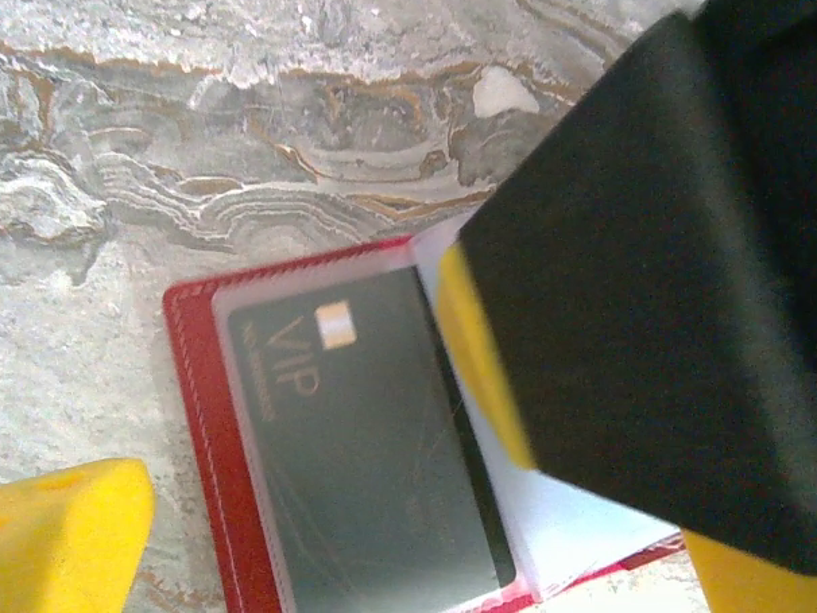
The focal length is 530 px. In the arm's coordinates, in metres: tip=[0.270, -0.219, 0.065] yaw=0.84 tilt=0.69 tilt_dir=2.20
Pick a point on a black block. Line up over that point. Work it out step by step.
Black block: at (643, 276)
Where the gripper would land: (384, 465)
Gap right in the image ≈ 0.017 m
Gap up in the image ≈ 0.027 m
Image right, in the arm's axes = (cos(yaw), sin(yaw)) = (cos(0.84), sin(0.84)) = (0.667, 0.745)
Image up, in the arm's axes = (-sin(yaw), cos(yaw)) = (-0.745, 0.667)
Move = gap right × image right + gap up × image up = 0.017 × (0.667, 0.745) + 0.027 × (-0.745, 0.667) = (-0.009, 0.031) m
Goal = tip + move = (0.270, -0.219) + (-0.009, 0.031) = (0.261, -0.188) m
Distance to move = √((-0.009)² + 0.031²) = 0.032 m
Lined up before the move (within 0.02 m)? 0.032 ≥ 0.02, so no
